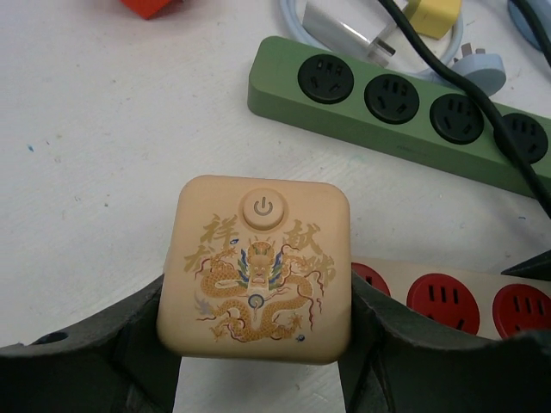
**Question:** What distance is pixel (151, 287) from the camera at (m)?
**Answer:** 0.110

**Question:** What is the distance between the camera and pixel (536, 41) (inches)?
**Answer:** 10.8

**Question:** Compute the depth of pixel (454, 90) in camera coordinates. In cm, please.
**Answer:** 22.5

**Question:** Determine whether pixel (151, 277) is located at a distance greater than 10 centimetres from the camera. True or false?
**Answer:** true

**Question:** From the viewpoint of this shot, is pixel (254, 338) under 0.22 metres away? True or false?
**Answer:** true

